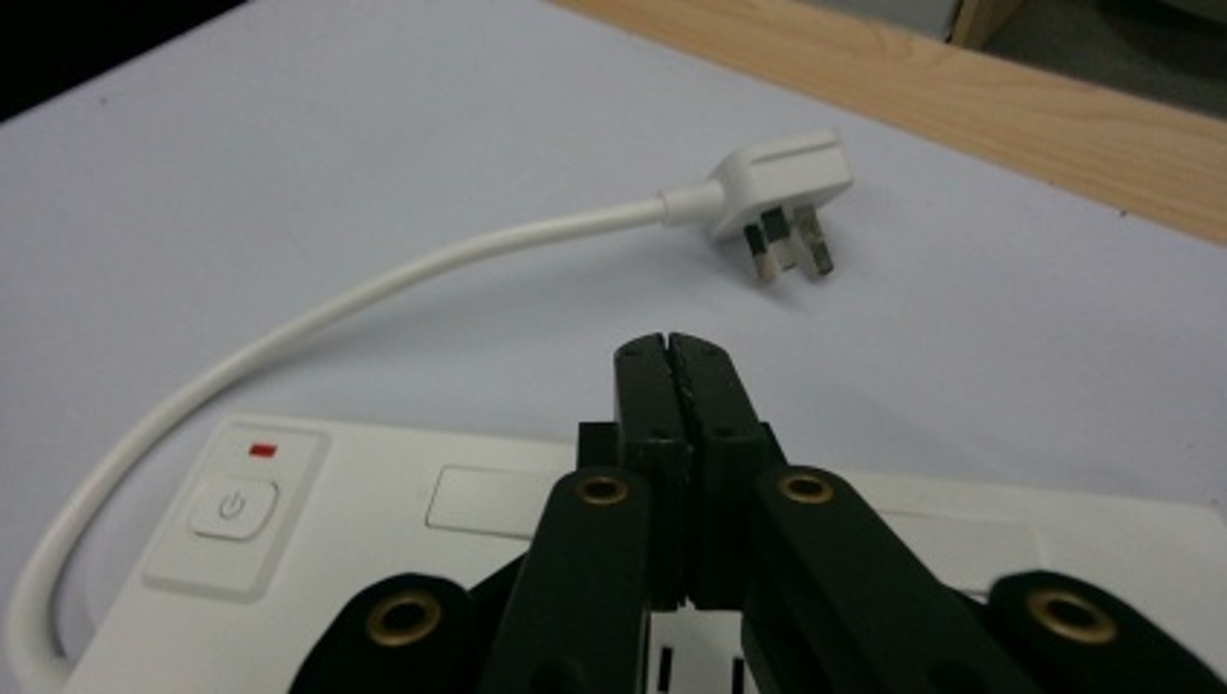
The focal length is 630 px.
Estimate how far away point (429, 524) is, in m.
0.13
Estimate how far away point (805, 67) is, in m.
0.29
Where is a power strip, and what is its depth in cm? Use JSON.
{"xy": [322, 507], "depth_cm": 13.5}
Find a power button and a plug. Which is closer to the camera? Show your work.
Power button: pixel (235, 501), depth ~ 13.6 cm
Plug: pixel (782, 177), depth ~ 16.9 cm
Depths: 13.6 < 16.9
Answer: power button
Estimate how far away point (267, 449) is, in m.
0.14
